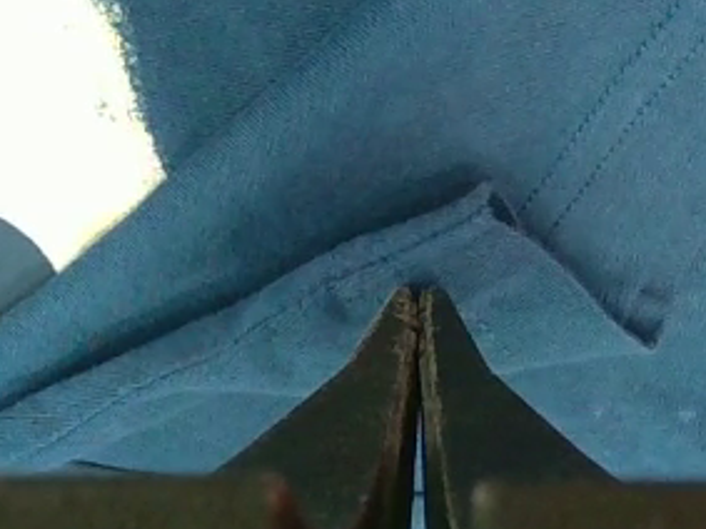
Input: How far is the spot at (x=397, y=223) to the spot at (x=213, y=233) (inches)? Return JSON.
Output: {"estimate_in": 1.2}
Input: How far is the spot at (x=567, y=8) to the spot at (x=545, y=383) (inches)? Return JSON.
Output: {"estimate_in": 2.9}
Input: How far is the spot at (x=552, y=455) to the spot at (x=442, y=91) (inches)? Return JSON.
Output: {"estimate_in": 3.1}
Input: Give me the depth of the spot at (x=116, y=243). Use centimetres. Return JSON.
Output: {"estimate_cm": 16.8}
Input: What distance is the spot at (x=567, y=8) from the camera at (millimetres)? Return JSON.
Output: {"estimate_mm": 141}
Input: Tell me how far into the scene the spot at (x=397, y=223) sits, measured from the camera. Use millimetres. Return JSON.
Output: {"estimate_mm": 165}
